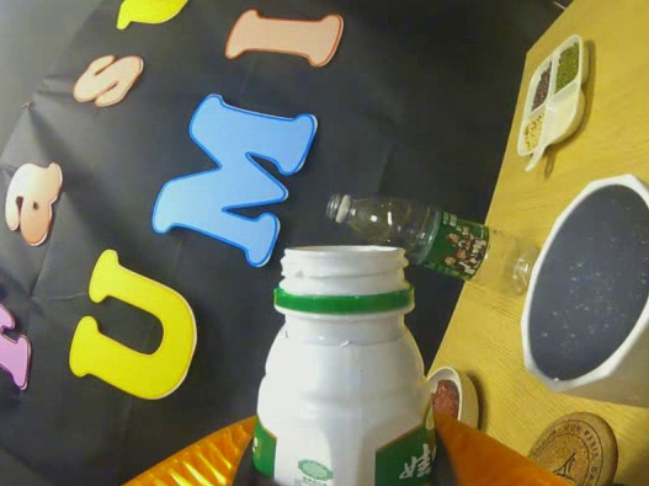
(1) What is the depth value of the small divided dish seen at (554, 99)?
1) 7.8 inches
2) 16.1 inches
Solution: 2
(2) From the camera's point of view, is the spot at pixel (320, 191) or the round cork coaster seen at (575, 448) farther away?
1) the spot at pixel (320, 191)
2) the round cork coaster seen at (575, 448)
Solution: 1
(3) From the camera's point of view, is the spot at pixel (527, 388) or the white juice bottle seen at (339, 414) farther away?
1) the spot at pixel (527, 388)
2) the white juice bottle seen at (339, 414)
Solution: 1
